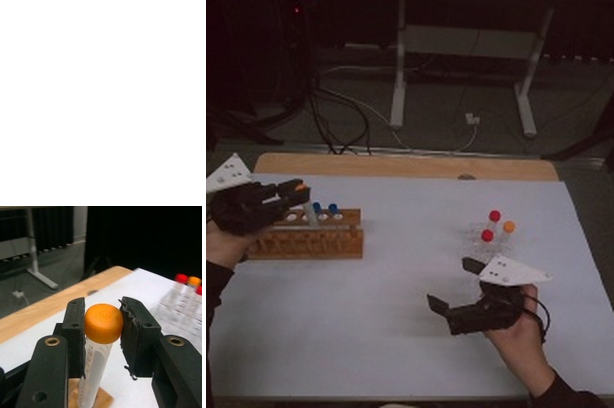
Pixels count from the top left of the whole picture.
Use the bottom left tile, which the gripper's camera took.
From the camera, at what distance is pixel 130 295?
1.837 feet

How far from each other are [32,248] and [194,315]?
1605 mm

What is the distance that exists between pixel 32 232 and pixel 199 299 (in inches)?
62.44

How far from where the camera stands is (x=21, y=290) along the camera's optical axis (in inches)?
62.97

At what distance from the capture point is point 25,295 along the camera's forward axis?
1542 mm

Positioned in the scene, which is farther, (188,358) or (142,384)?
(142,384)

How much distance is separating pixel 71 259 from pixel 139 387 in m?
2.115

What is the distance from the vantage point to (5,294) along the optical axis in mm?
1535

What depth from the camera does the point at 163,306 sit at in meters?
0.417

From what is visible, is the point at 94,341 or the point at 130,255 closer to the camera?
the point at 94,341

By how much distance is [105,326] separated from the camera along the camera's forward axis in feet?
0.287

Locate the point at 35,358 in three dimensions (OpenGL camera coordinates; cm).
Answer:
(-2.2, -1.7, -6.0)

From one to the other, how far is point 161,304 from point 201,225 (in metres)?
0.766

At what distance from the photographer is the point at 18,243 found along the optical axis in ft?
5.190

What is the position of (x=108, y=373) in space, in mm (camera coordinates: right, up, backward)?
(12, -121, -332)

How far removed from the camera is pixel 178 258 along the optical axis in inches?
43.05

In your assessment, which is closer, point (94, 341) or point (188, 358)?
point (188, 358)

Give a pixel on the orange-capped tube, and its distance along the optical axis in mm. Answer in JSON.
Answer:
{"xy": [98, 349], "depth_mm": 100}
